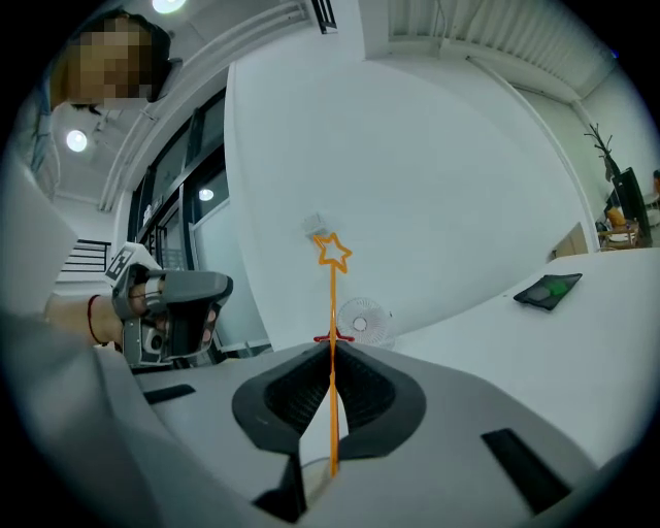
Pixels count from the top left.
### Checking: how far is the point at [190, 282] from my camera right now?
13.5 cm.

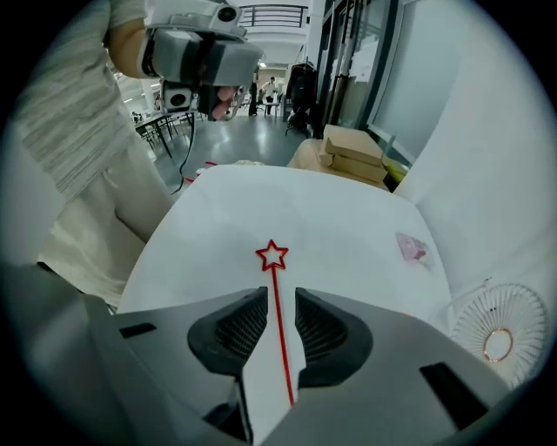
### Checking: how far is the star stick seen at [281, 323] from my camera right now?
13.4 cm.

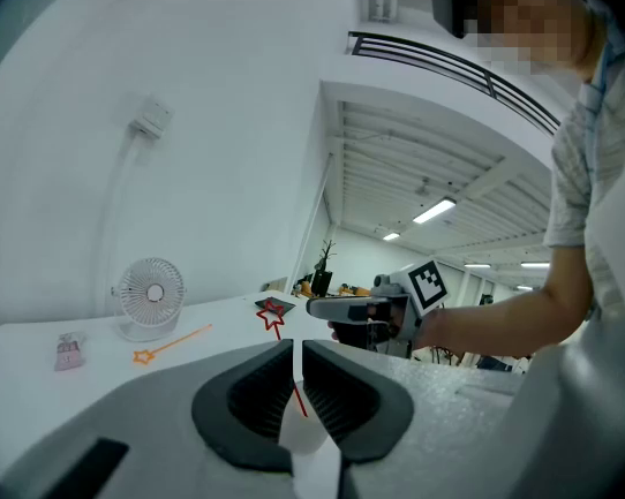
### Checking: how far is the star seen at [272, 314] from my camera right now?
66.7 cm.

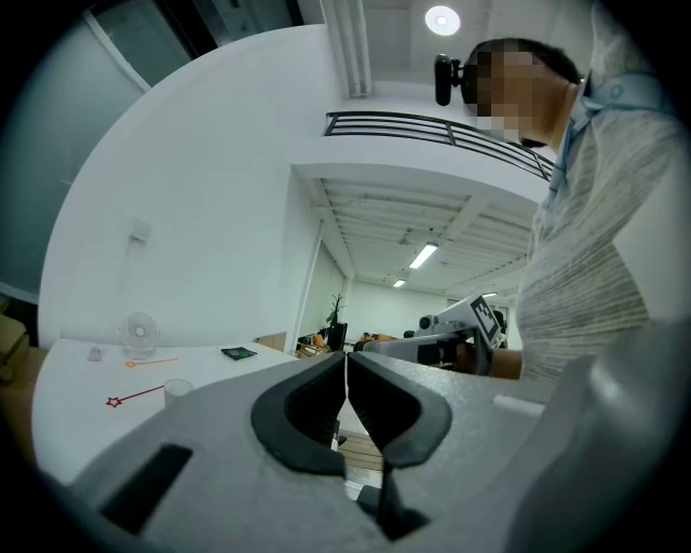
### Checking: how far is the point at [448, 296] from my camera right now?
500.0 cm.

